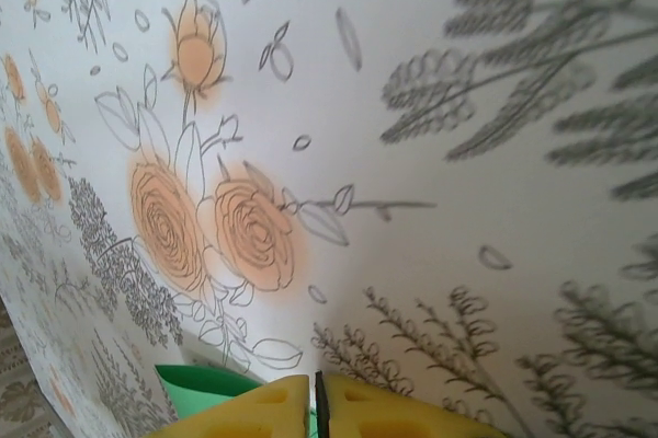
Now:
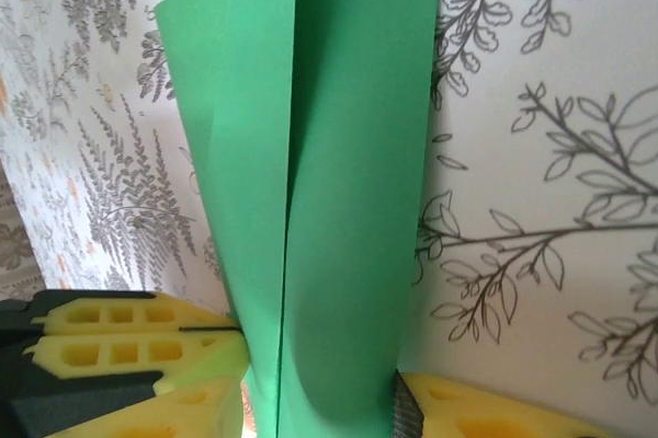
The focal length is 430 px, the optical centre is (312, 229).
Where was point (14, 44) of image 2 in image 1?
[14, 210]
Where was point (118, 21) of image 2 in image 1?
[158, 333]
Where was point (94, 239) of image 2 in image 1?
[102, 400]
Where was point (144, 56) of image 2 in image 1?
hidden
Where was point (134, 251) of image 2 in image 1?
out of view
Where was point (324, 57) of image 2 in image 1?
out of view
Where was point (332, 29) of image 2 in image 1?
out of view
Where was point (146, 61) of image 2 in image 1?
hidden
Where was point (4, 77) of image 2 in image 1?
out of view
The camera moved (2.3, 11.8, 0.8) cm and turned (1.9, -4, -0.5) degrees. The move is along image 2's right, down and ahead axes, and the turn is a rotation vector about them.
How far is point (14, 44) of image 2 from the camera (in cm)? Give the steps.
In image 1: (14, 210)
Lens distortion: small
Corrected for the turn = (14, 210) rotated by (-1.9, 4, 0.5) degrees = (57, 222)
Shift in y = 222 - 44 = 178 px
Pixels from centre = 222 - 229 = -7 px
Depth = (focal length * move down - pixels from centre * move ahead) / shift = (430 * 11.8 - (-7) * 0.8) / 178 = (5074 - (-5.6)) / 178 = 5079.6 / 178 = 28.5 cm
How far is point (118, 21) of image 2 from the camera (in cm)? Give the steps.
In image 1: (158, 333)
Lens distortion: small
Corrected for the turn = (158, 333) rotated by (-1.9, 4, 0.5) degrees = (189, 345)
Shift in y = 345 - 21 = 324 px
Pixels from centre = 345 - 229 = 116 px
Depth = (focal length * move down - pixels from centre * move ahead) / shift = (430 * 11.8 - 116 * 0.8) / 324 = (5074 - 92.8) / 324 = 4981.2 / 324 = 15.4 cm
